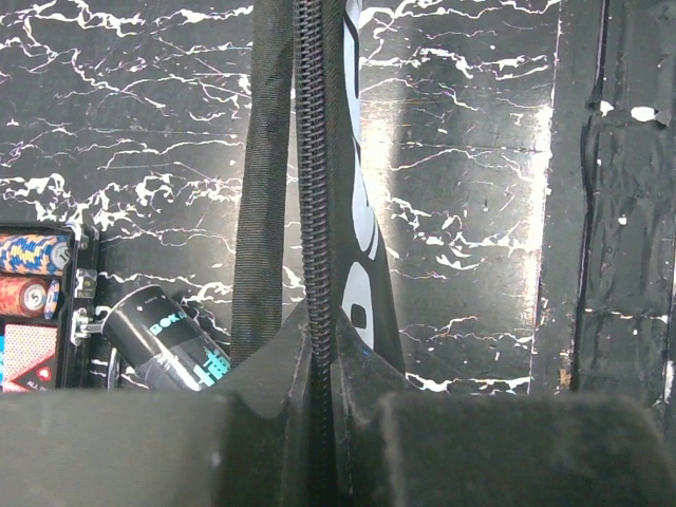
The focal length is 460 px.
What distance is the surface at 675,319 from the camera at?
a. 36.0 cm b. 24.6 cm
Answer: a. 36.0 cm
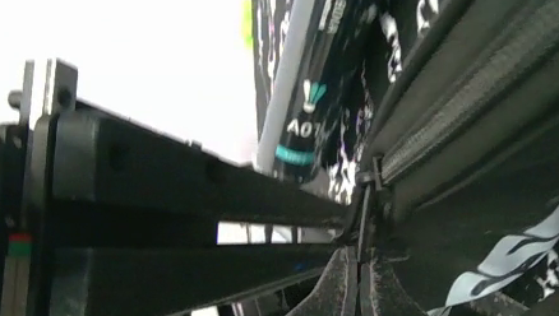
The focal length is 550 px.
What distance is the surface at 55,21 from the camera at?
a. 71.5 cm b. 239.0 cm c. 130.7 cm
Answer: a. 71.5 cm
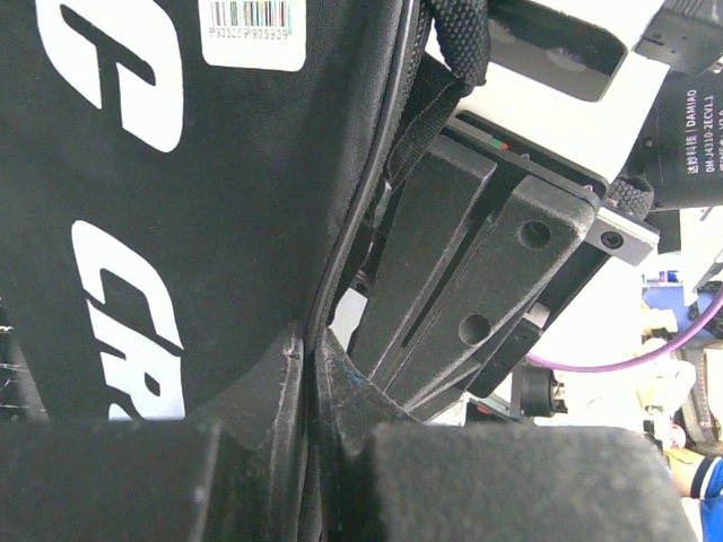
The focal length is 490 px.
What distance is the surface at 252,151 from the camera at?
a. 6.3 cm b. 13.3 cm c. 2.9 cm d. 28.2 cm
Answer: b. 13.3 cm
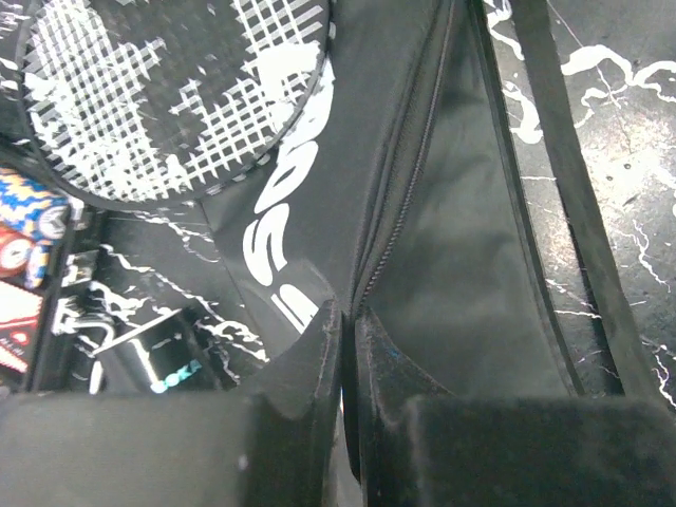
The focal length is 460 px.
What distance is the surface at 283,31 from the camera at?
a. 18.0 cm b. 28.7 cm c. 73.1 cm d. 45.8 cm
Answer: b. 28.7 cm
